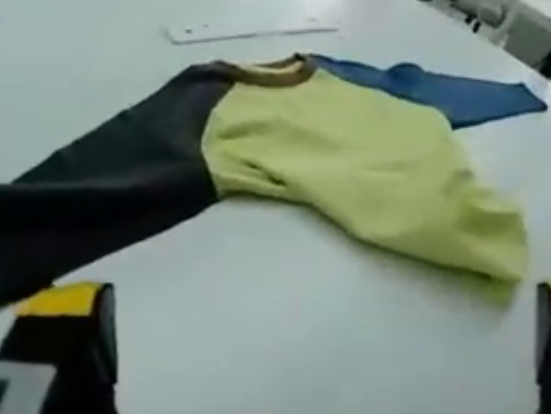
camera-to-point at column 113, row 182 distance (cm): 27.3
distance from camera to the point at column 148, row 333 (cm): 22.7
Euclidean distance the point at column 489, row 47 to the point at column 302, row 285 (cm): 77.9
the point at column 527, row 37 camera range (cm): 196.9
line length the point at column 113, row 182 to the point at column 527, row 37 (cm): 265.4
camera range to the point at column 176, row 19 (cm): 52.1
